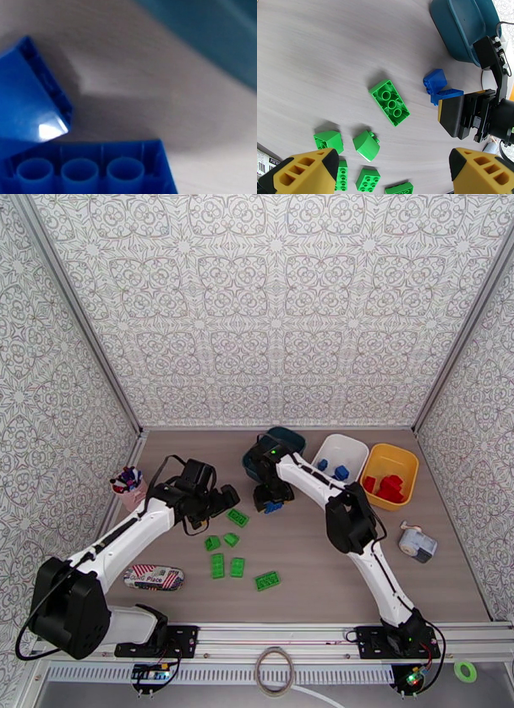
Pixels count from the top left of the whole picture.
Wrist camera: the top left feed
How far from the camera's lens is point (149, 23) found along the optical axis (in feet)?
0.28

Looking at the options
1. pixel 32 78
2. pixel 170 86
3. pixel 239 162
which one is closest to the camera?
pixel 32 78

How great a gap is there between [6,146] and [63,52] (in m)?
0.04

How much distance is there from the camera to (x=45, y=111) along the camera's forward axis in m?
0.08

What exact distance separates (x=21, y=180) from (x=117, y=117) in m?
0.04

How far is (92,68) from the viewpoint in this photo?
0.300 ft

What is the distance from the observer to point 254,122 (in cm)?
11.0

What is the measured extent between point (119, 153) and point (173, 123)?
2.4cm

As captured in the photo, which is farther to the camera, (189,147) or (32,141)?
(189,147)

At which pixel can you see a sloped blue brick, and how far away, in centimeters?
[4,108], 7.7 centimeters

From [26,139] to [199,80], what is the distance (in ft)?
0.21

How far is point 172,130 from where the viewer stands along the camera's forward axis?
0.349ft

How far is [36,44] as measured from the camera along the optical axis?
0.280 feet

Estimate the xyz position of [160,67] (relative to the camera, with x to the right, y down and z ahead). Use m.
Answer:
(0.011, -0.010, 0.094)

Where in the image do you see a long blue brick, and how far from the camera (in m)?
(80, 183), 0.083 m

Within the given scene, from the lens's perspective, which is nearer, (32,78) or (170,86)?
(32,78)

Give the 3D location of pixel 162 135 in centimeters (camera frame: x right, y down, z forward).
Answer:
(1.3, 1.5, 10.7)

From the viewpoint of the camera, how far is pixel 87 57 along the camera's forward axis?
9.0cm

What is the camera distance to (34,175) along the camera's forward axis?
0.09 metres
